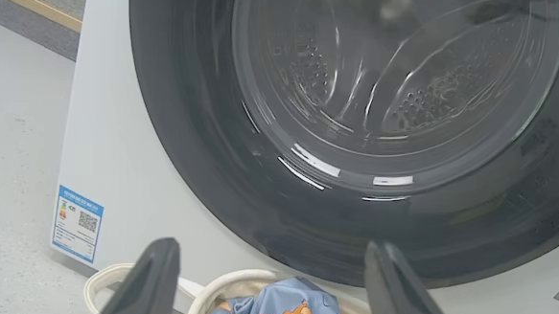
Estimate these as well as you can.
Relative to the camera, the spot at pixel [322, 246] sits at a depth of 51 cm.
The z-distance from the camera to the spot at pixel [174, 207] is 60 cm.
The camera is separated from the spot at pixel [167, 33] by 47 cm.
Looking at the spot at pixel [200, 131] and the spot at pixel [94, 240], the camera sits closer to the spot at pixel [200, 131].
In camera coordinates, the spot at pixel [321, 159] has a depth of 54 cm.
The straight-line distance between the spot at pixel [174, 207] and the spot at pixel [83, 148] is 14 cm.
